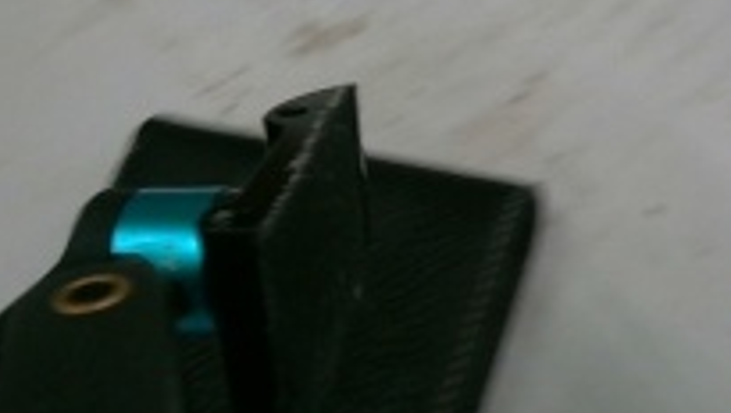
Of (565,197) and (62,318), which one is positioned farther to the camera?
(565,197)

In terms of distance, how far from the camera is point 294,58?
0.22 metres

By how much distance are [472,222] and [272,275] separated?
90 mm

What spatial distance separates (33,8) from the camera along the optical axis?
0.854ft

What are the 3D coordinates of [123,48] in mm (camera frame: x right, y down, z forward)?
(-68, -46, 238)

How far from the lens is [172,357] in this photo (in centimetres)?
6.7

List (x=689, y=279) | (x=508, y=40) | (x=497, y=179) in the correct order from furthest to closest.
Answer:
(x=508, y=40) > (x=497, y=179) > (x=689, y=279)

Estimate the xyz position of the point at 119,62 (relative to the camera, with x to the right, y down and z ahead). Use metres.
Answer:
(-0.068, -0.041, 0.235)

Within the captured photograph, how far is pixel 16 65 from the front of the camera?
0.25 m

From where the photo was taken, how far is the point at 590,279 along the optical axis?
0.508 ft

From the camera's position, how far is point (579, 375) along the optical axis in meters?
0.14

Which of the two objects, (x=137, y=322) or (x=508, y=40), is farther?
(x=508, y=40)

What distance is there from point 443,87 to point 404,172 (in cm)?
3.2

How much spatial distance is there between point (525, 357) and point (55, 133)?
143 mm

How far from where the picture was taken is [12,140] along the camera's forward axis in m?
0.23

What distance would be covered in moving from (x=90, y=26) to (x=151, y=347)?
201 mm

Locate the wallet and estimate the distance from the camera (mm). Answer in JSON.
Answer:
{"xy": [443, 347], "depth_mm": 150}

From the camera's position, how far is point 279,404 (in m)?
0.08
